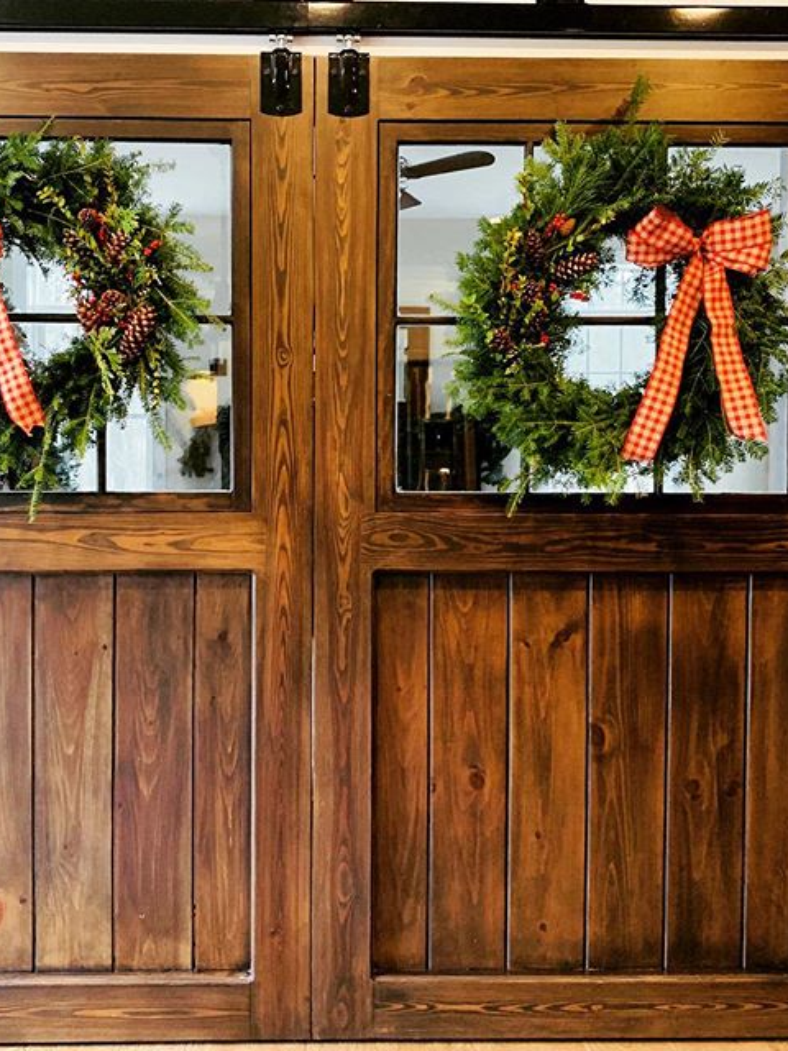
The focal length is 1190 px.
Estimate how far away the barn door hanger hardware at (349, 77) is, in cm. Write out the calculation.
Endpoints: (349, 35), (349, 118)
Actual size ≈ 17.7 cm
Size in the image = 118 - 35 = 83 px
Distance from the camera = focal length · actual size / size in the image = 1190 · 17.7 / 83 = 253.8 cm
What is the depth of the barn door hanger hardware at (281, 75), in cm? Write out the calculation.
Endpoints: (280, 34), (281, 117)
Actual size ≈ 17.8 cm
Size in the image = √((281 - 280)² + (117 - 34)²) = 83 px
Distance from the camera = focal length · actual size / size in the image = 1190 · 17.8 / 83 = 255.2 cm
